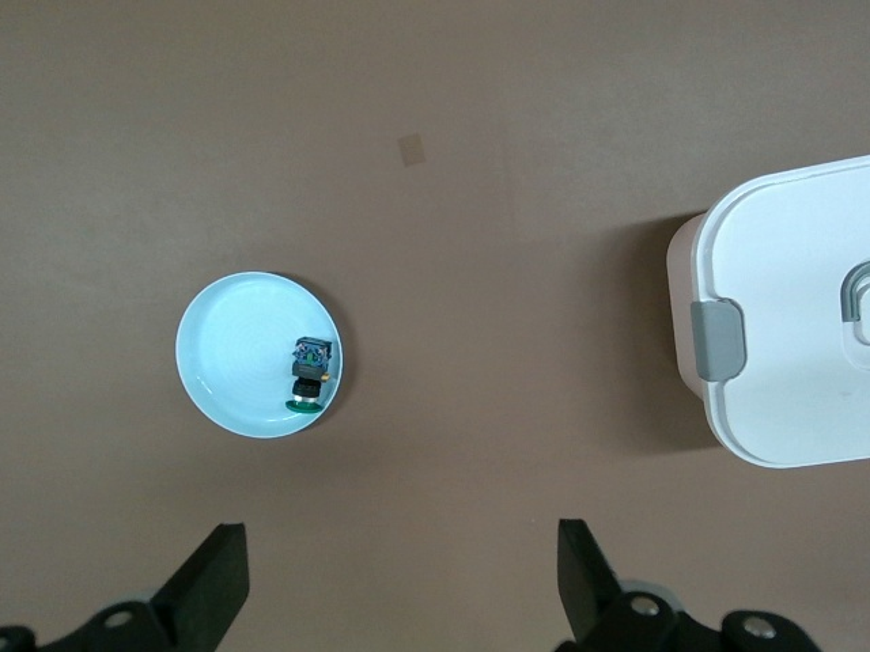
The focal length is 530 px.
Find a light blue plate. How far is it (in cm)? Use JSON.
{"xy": [242, 325], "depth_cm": 58.2}
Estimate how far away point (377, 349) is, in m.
0.58
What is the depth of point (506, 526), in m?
0.61
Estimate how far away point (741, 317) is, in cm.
40.5
